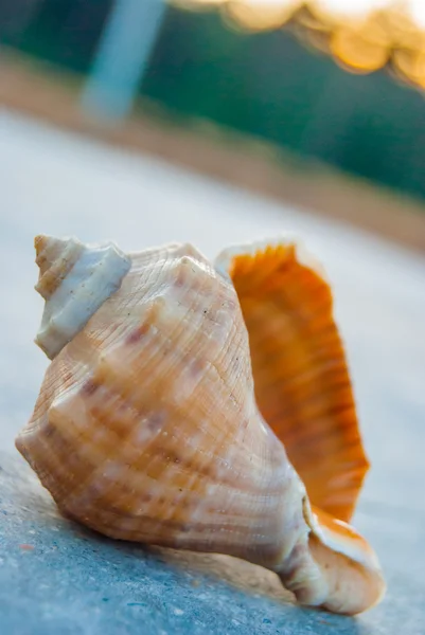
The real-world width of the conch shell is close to 2.6 inches.
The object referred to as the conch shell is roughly 3.9 inches long.
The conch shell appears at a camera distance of 9.2 inches.
